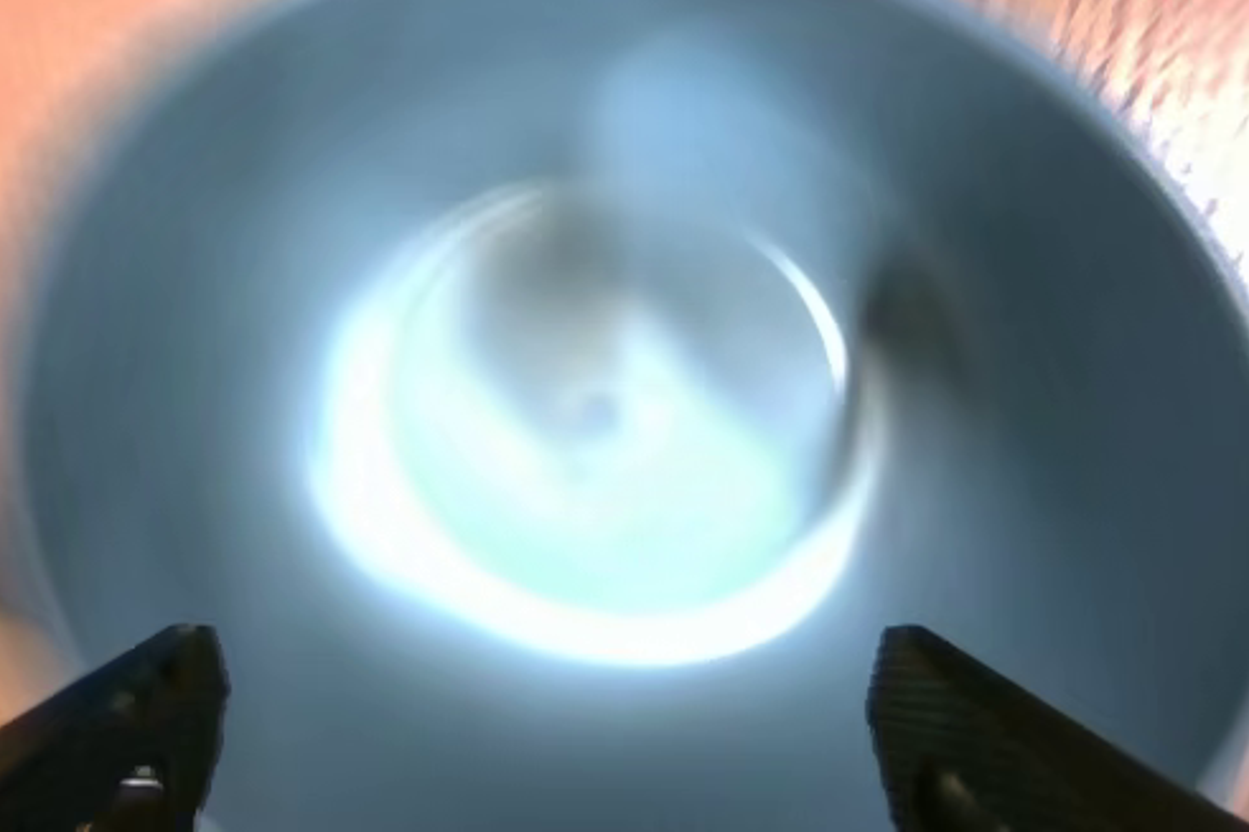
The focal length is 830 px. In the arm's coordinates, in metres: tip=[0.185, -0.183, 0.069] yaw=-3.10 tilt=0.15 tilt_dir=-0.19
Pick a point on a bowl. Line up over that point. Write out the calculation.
Bowl: pixel (639, 334)
Where the gripper would land: (590, 401)
Gap right in the picture ~ 0.010 m
Gap up in the picture ~ 0.015 m
Picture right, in the arm's axes = (cos(yaw), sin(yaw)) = (cos(-3.10), sin(-3.10)) = (-0.999, -0.042)
Picture up, in the arm's axes = (-sin(yaw), cos(yaw)) = (0.042, -0.999)
Move = gap right * picture right + gap up * picture up = 0.010 * (-0.999, -0.042) + 0.015 * (0.042, -0.999) = (-0.009, -0.015) m
New position = tip + move = (0.185, -0.183) + (-0.009, -0.015) = (0.176, -0.198) m
Distance to move = sqrt((-0.009)**2 + (-0.015)**2) = 0.017 m
Lined up before the move (within 0.02 m)? 0.017 < 0.02, so yes
